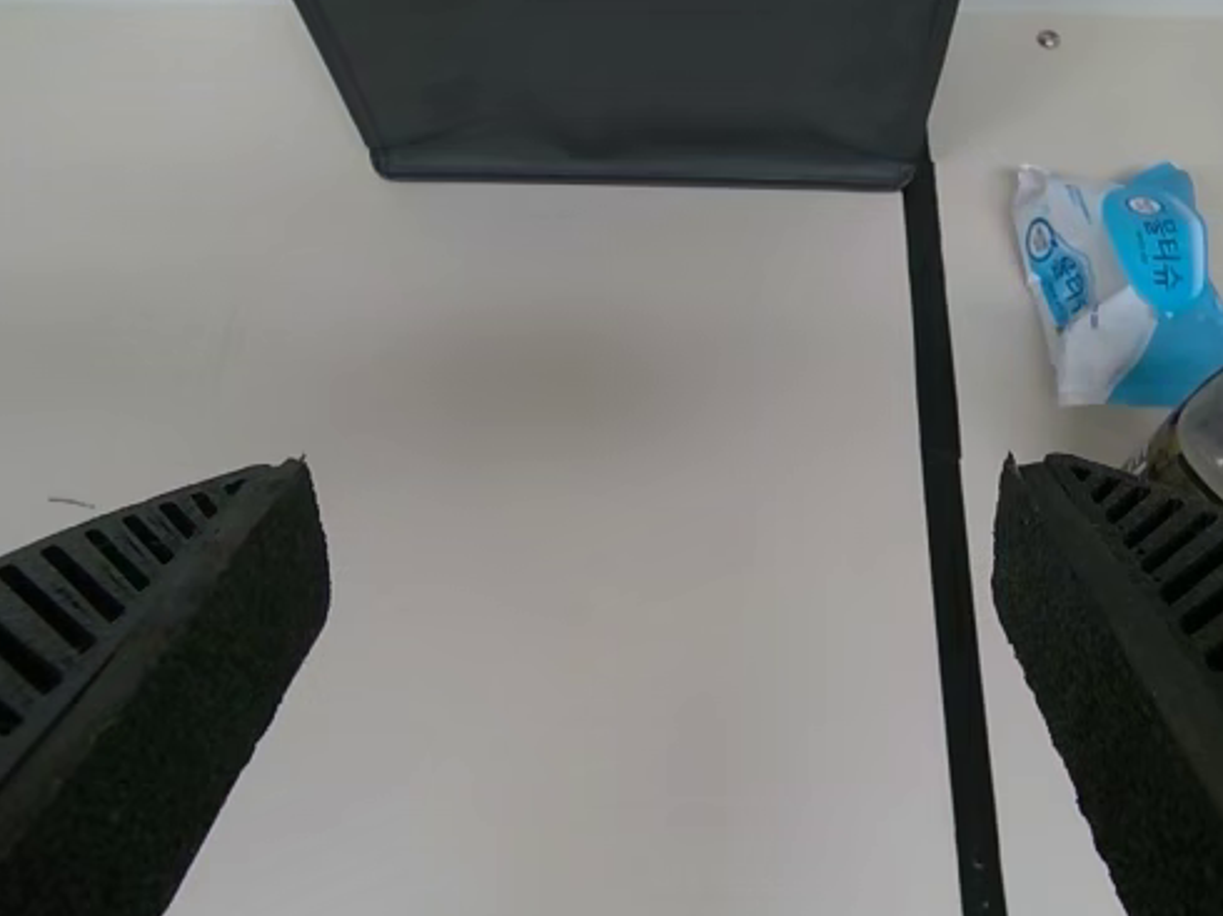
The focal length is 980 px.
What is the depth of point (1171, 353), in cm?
44.7
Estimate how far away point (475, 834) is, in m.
0.400
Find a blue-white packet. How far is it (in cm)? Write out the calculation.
Pixel: (1136, 318)
Edges: (1036, 303), (1205, 259)
Size in pixels = sqrt((1205 - 1036)^2 + (303 - 259)^2) = 175 px
Physical size: about 7.9 cm
Distance from the camera = focal length * physical size / size in pixels = 980 * 7.9 / 175 = 44.2 cm
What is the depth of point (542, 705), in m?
0.422
